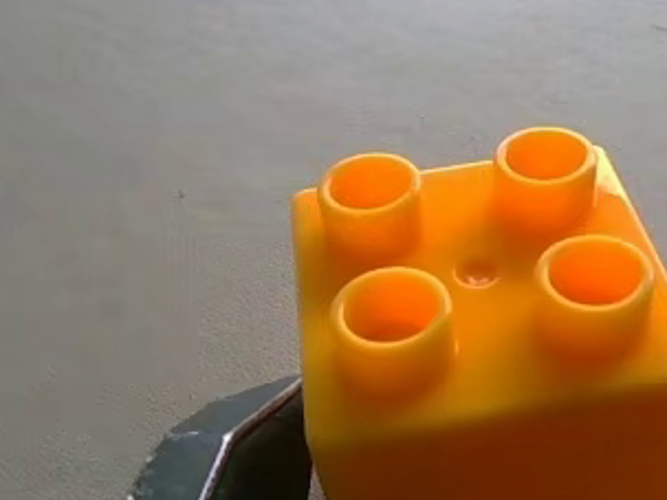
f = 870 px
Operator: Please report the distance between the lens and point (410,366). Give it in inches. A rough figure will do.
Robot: Point (410,366) sits about 3 inches away.
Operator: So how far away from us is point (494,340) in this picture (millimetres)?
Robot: Looks like 77 millimetres.
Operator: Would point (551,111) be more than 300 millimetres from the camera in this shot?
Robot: no
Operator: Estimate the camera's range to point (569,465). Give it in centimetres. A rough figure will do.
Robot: I'd estimate 8 centimetres.
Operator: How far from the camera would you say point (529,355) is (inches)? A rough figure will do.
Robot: Its depth is about 3 inches.
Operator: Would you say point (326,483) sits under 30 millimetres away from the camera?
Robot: no
